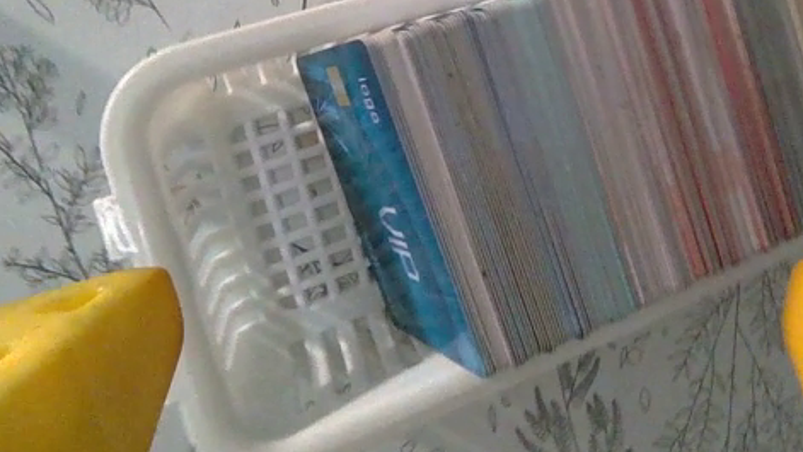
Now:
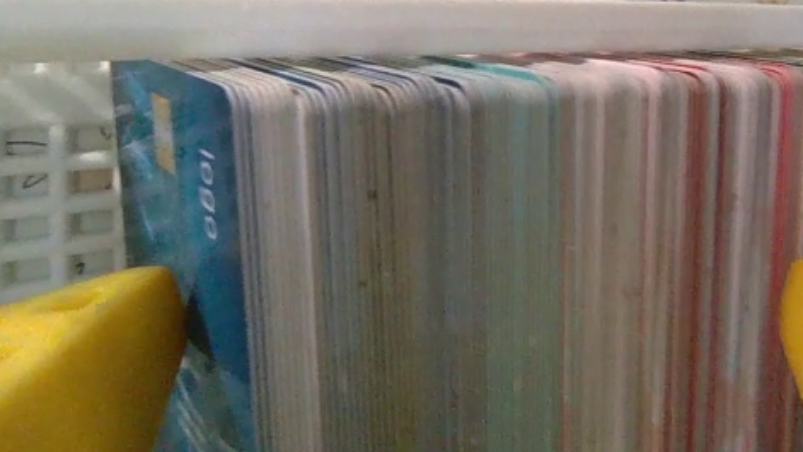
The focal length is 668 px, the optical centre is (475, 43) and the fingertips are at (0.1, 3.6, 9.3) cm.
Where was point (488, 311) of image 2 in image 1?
[535, 127]
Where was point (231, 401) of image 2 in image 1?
[410, 210]
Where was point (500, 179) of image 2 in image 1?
[519, 53]
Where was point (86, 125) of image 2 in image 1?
[295, 108]
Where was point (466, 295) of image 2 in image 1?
[519, 120]
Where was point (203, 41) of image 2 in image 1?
[342, 28]
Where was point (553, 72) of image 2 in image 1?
out of view
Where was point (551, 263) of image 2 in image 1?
[565, 95]
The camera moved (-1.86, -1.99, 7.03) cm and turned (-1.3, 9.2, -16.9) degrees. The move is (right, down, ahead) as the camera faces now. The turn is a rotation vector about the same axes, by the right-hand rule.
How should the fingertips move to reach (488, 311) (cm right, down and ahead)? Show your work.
Same point in image 1: (535, 127)
Lens distortion: small
Without the rotation = (535, 127) rotated by (1.3, -9.2, 16.9) degrees = (404, 110)
Shift in y = 110 - 311 = -201 px
Pixels from centre = 110 - 43 = 67 px
Depth = (focal length × move down - pixels from centre × move ahead) / shift = (668 × (-1.99) - 67 × 7.03) / (-201) = (-1329.32 - 471.01) / (-201) = -1800.33 / (-201) = 9.0 cm
Right of the camera = (x - centre x) × depth / focal length = (488 - 475) × 9.0 / 668 = 0.2 cm
Down from the camera = (y - centre y) × depth / focal length = (311 - 43) × 9.0 / 668 = 3.6 cm
From the fingertips = (right, down, depth) - fingertips = (0.2, 3.6, 9.0) - (0.1, 3.6, 9.3) = (0.1, 0.0, -0.3) cm
If I closed now, would that point be between the fingertips? yes
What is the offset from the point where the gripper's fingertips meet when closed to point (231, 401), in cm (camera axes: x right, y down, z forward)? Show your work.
Same point in image 1: (410, 210)
Lens distortion: small
Without the rotation = (410, 210) rotated by (1.3, -9.2, 16.9) degrees = (256, 157)
Shift in y = 157 - 401 = -244 px
Pixels from centre = 157 - 43 = 114 px
Depth = (focal length × move down - pixels from centre × move ahead) / shift = (668 × (-1.99) - 114 × 7.03) / (-244) = (-1329.32 - 801.42) / (-244) = -2130.74 / (-244) = 8.7 cm
Right of the camera = (x - centre x) × depth / focal length = (231 - 475) × 8.7 / 668 = -3.2 cm
Down from the camera = (y - centre y) × depth / focal length = (401 - 43) × 8.7 / 668 = 4.7 cm
From the fingertips = (right, down, depth) - fingertips = (-3.2, 4.7, 8.7) - (0.1, 3.6, 9.3) = (-3.3, 1.1, -0.6) cm
If I closed now, would that point be between the fingertips? maybe
